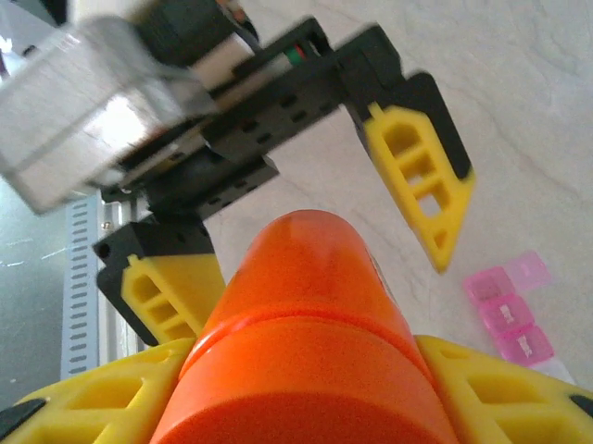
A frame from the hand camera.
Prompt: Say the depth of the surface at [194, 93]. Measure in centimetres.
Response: Around 9.2 centimetres.

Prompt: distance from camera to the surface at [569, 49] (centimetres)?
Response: Around 43.5 centimetres.

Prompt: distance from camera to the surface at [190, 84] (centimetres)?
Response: Around 9.1 centimetres.

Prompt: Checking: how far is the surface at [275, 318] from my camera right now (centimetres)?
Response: Around 6.5 centimetres.

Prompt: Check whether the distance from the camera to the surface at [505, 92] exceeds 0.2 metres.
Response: Yes.

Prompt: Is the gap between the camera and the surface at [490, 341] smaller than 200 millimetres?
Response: No.

